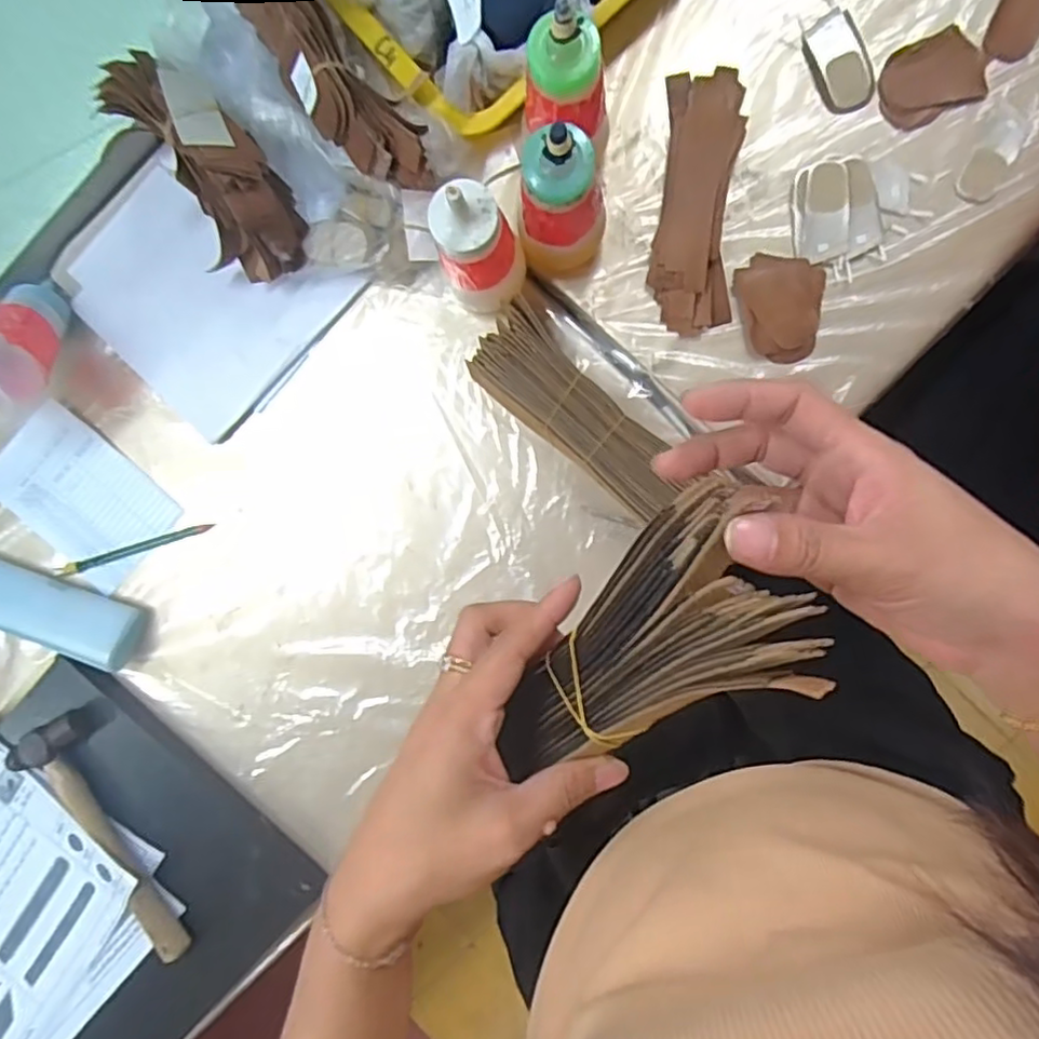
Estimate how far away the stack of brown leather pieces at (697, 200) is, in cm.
52.4
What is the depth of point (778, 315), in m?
0.521
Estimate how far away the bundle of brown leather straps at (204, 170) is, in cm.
48.7
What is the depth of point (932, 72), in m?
0.512
